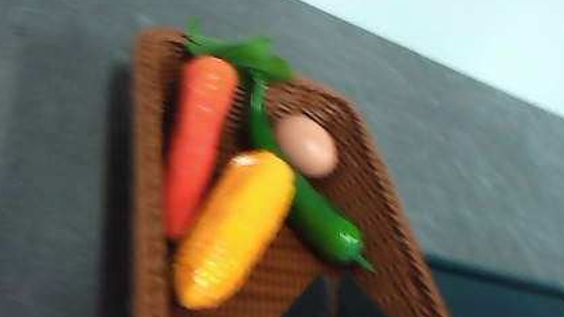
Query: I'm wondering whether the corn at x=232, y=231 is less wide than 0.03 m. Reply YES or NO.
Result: NO
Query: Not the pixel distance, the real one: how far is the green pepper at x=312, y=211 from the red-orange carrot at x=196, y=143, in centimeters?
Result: 9.4 cm
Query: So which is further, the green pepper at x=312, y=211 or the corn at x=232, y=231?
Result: I think the green pepper.
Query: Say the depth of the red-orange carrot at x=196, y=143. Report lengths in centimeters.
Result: Estimated at 39.6 cm.
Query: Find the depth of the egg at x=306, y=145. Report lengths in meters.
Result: Roughly 0.473 m from the viewpoint.
